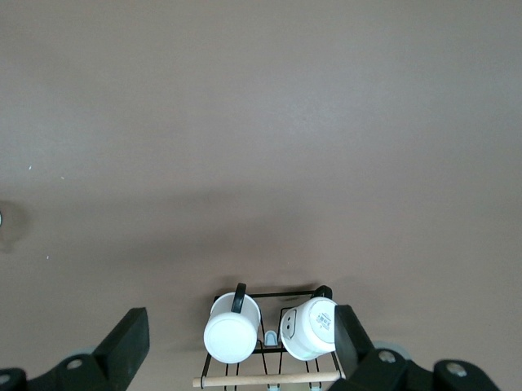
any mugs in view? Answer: Yes, there are mugs in view.
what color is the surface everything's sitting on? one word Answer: Gray
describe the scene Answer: Two white mugs with black handles sit in a black wire rack that has a light-colored bar along its near edge. Black gripper fingers reach in from the lower left and lower right. The rest of the view is a mostly bare, plain surface.
Would the gripper still be short of the rack at x=269, y=379 after advancing 200 mm in the direction it points? Yes or no? Answer: yes
Relative to my fingertips, how far to the side is the rack at x=269, y=379? Give it in mm. Answer: 24 mm right
